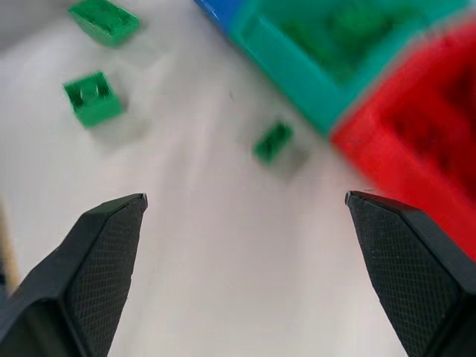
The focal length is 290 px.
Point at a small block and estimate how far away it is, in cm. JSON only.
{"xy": [268, 148], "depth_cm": 21.3}
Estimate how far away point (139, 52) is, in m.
0.28
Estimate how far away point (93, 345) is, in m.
0.06
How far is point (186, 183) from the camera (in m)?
0.21
